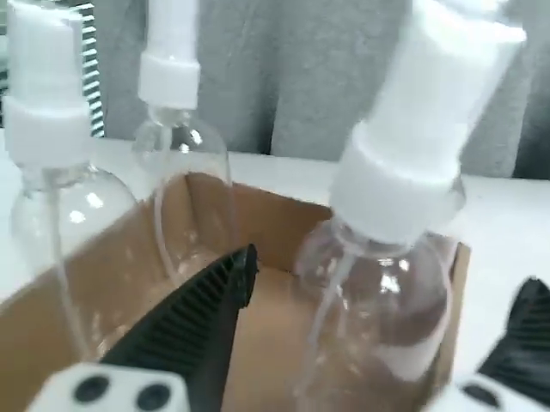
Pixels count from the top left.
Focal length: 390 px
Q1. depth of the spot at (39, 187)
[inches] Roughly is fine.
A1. around 5 in

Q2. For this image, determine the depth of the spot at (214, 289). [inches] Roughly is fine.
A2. around 4 in

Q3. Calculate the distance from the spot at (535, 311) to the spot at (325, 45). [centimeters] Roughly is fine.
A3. around 27 cm

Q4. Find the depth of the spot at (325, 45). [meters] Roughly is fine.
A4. around 0.32 m

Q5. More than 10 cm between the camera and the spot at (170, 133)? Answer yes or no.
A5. yes

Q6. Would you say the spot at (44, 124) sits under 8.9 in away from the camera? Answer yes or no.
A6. yes

